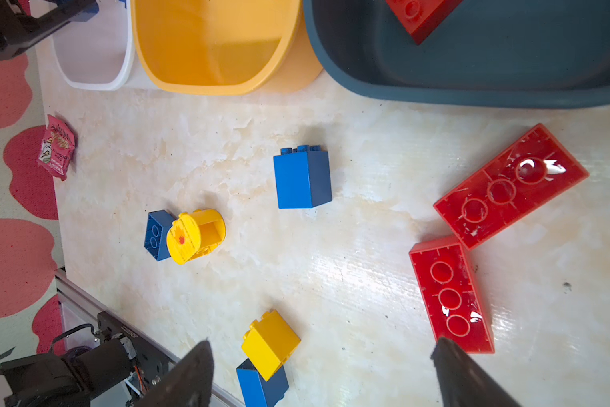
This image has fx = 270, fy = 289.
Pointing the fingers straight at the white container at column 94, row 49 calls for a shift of 266 millimetres left and 95 millimetres up.
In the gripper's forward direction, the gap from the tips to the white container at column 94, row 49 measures 297 millimetres.
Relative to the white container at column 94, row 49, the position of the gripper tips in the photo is lower.
